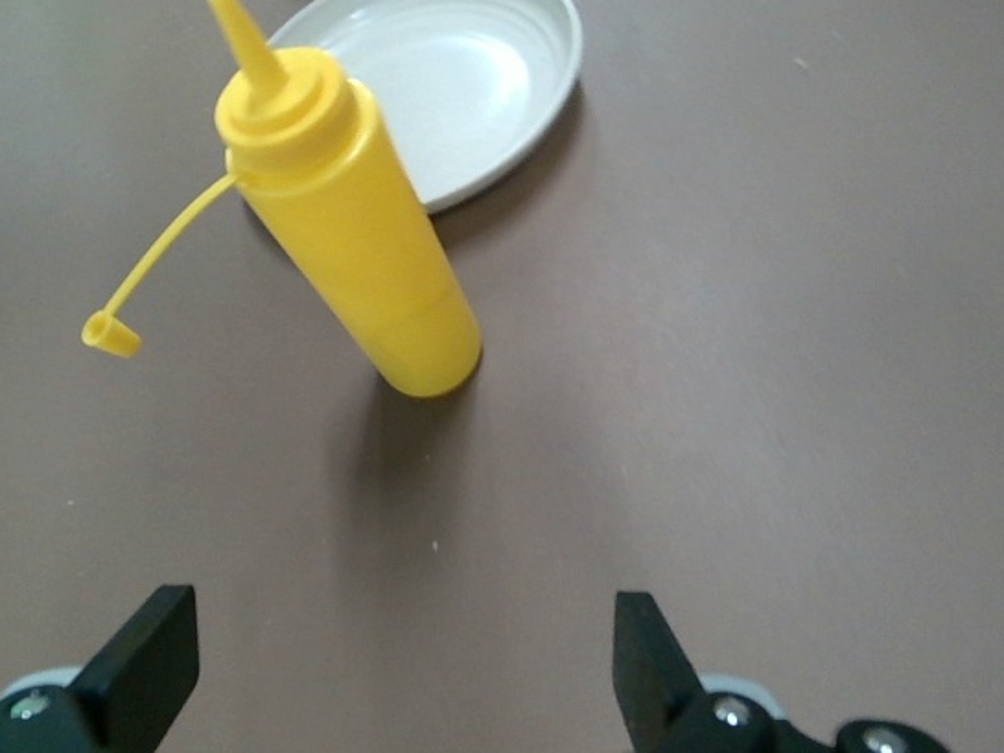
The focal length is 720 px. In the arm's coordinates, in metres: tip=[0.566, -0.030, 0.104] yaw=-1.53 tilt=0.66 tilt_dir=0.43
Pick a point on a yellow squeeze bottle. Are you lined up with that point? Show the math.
Yellow squeeze bottle: at (314, 164)
Where the gripper would land if lowered vertically: (511, 646)
Error right in the image ≈ -0.018 m
Error up in the image ≈ 0.111 m
Image right, in the arm's axes = (cos(yaw), sin(yaw)) = (cos(-1.53), sin(-1.53)) = (0.041, -0.999)
Image up, in the arm's axes = (-sin(yaw), cos(yaw)) = (0.999, 0.041)
Move = error right · image right + error up · image up = -0.018 · (0.041, -0.999) + 0.111 · (0.999, 0.041) = (0.110, 0.023) m
New position = tip + move = (0.566, -0.030) + (0.110, 0.023) = (0.676, -0.007) m
Length of the move = √(0.110² + 0.023²) = 0.112 m
Lined up (within 0.02 m)? 0.112 ≥ 0.02, so no
